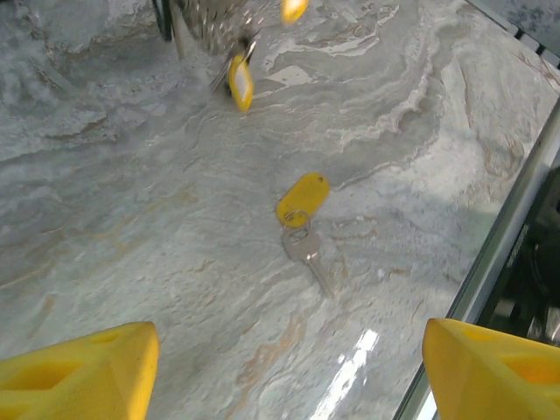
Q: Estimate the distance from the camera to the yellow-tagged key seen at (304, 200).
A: Roughly 243mm.
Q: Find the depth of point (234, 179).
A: About 240mm.
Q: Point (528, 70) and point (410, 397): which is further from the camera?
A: Point (528, 70) is the farther one.
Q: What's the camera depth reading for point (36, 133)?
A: Estimated at 222mm.
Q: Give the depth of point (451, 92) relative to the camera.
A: It's roughly 313mm from the lens.
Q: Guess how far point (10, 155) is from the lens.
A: About 214mm from the camera.
